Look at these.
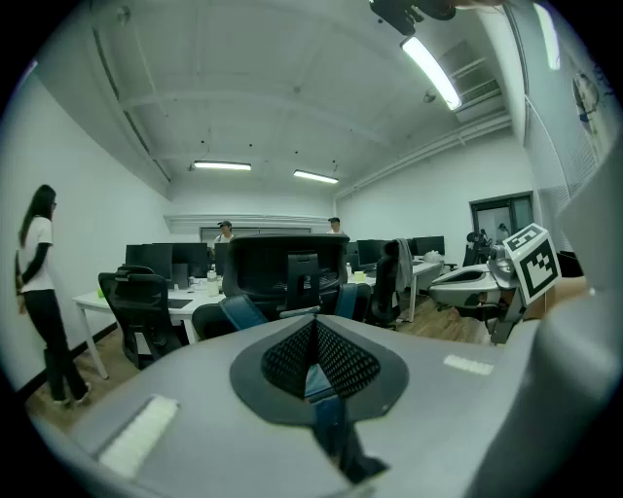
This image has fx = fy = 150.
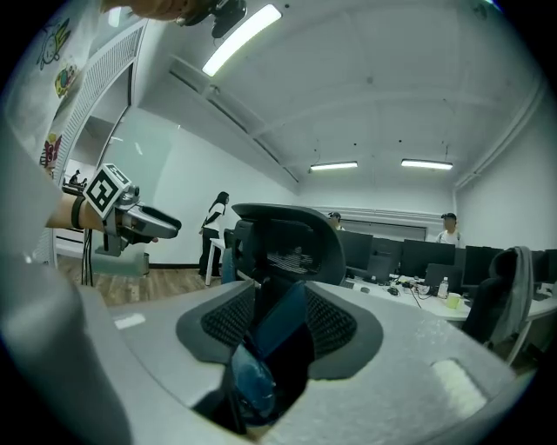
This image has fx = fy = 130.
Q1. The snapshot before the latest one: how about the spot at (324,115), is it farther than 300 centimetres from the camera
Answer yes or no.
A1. No

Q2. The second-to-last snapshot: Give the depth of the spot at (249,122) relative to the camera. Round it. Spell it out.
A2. One hundred ninety-eight centimetres

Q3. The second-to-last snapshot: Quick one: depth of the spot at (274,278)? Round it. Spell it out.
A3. Thirty-two centimetres

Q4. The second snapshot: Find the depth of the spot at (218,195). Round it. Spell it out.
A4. Two hundred fifty centimetres

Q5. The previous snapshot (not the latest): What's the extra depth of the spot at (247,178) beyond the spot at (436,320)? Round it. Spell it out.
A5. One hundred ninety-six centimetres

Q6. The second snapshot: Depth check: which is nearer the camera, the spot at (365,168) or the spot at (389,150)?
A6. The spot at (389,150)

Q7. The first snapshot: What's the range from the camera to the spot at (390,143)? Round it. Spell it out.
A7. Two hundred fifty-five centimetres

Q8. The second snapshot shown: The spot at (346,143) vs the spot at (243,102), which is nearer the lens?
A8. The spot at (243,102)

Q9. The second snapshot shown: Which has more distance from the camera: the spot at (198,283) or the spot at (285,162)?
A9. The spot at (285,162)

